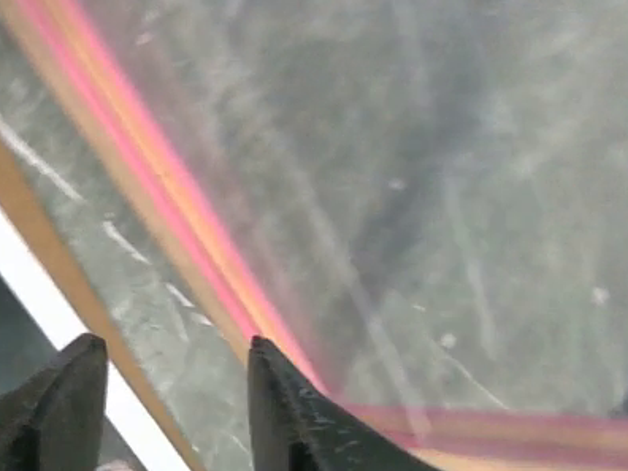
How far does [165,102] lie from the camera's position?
0.298 metres

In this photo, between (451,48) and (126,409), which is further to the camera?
(451,48)

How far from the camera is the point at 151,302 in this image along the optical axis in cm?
31.0

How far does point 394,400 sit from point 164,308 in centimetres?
14.4

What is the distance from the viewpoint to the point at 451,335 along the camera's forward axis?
0.392 metres

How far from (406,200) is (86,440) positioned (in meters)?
0.265

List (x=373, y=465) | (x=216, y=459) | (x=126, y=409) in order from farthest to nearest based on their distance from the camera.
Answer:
(x=216, y=459), (x=126, y=409), (x=373, y=465)

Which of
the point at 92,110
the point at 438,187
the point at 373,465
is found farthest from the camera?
the point at 438,187

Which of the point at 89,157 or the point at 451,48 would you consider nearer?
the point at 89,157

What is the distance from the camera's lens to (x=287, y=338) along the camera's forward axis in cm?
34.6

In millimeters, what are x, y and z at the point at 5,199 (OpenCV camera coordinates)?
(-128, -16, 270)

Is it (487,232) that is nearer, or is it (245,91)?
(245,91)

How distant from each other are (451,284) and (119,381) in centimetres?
18.5

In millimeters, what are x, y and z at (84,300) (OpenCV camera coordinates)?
(-102, 29, 293)

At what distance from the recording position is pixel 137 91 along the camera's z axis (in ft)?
0.958

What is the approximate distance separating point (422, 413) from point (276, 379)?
0.296 metres

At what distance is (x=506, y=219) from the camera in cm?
39.5

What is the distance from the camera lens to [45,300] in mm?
284

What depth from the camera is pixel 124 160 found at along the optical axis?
29.4 cm

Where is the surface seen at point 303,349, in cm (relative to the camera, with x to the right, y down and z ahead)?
(-0.6, 5.8, 35.1)

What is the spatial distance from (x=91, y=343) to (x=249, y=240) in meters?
0.192

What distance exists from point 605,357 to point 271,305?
0.229m

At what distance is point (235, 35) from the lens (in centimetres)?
30.8
